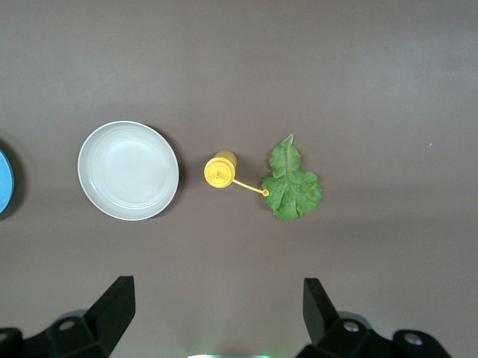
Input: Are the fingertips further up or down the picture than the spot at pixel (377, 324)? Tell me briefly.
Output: The fingertips are further up in the picture.
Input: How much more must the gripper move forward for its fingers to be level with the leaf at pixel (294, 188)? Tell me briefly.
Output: The axial distance from the jaws to the leaf at pixel (294, 188) is 0.411 m.
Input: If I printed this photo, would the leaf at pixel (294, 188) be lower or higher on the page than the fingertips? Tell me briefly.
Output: The leaf at pixel (294, 188) is higher in the photo.
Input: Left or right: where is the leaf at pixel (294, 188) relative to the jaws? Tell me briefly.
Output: Horizontally, the leaf at pixel (294, 188) is offset from the gripper to the right.
